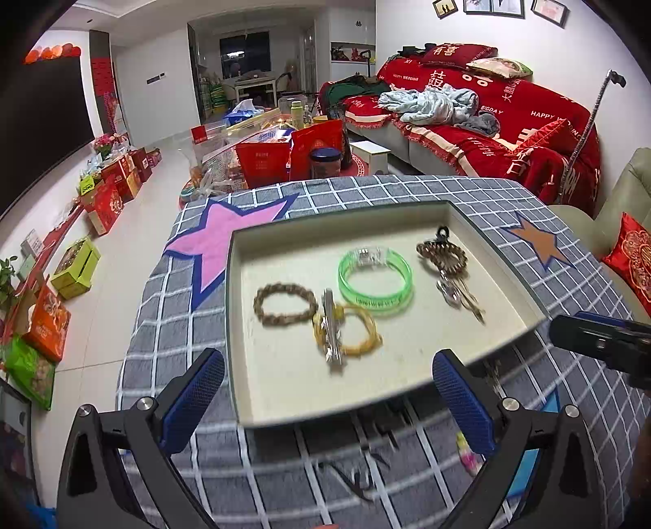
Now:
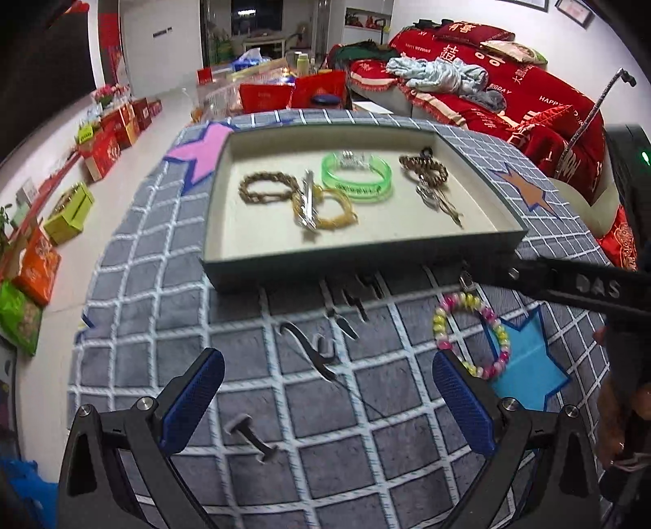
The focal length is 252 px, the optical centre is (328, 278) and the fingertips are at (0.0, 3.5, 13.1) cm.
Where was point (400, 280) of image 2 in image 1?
[427, 399]
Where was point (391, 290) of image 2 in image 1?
[418, 415]
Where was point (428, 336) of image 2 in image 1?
[452, 450]
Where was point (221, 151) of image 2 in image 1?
[228, 254]
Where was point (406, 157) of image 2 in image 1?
[423, 244]
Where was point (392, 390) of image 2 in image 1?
[421, 503]
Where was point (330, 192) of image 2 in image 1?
[351, 308]
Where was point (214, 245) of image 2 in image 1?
[242, 397]
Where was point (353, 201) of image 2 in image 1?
[375, 316]
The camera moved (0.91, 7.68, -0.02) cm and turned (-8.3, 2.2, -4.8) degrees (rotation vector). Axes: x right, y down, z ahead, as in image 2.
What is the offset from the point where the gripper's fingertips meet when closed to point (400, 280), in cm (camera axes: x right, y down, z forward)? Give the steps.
Match in image 1: (427, 399)
Lens distortion: too large to triangulate
Estimated depth ≈ 18.7 cm
Right of the camera ≈ 5.5 cm
Down from the camera ≈ 0.1 cm
From the fingertips = (right, down, depth) − fingertips = (5.5, 0.1, 18.7) − (0.0, 3.5, 13.1) = (5.5, -3.4, 5.6) cm
Between the fingers? no
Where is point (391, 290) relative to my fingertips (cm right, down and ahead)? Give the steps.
Match in image 1: (418, 415)
Lens distortion: too large to triangulate
Estimated depth ≈ 18.1 cm
Right of the camera = (x − centre x) × depth / focal length = (391 − 328) × 18.1 / 252 = 4.5 cm
Down from the camera = (y − centre y) × depth / focal length = (290 − 278) × 18.1 / 252 = 0.9 cm
From the fingertips = (right, down, depth) − fingertips = (4.5, 0.9, 18.1) − (0.0, 3.5, 13.1) = (4.5, -2.6, 5.0) cm
Between the fingers? no
